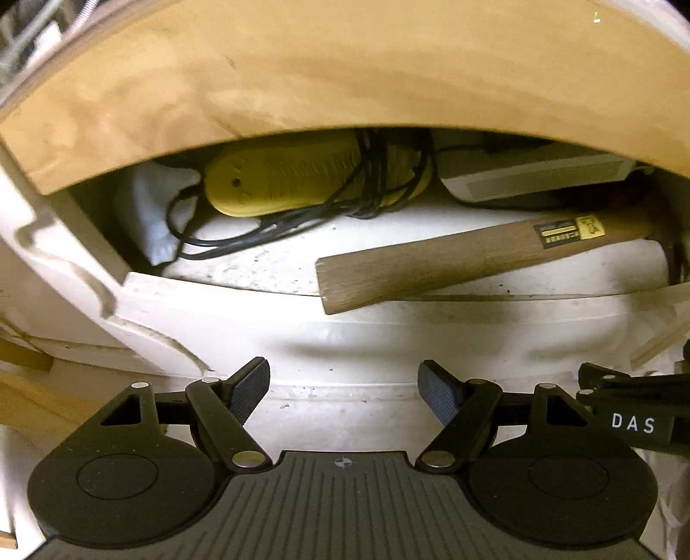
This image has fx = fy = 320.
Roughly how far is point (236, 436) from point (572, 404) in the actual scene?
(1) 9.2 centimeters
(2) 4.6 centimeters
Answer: 1
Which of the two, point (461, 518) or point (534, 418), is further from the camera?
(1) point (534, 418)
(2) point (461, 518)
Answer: 1
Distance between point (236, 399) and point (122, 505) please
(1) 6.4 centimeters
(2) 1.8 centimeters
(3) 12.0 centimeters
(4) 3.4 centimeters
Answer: 1
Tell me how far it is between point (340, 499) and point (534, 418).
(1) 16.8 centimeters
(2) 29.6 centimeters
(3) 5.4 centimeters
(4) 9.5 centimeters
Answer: 3
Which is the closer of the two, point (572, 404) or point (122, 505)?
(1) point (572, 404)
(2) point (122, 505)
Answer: 2
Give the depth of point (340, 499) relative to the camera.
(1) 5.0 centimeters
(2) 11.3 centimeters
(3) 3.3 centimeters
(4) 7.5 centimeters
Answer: 1
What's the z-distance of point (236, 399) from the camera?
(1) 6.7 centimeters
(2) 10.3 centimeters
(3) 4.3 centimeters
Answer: 2
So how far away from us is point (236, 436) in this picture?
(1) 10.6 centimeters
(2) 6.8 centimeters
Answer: 2
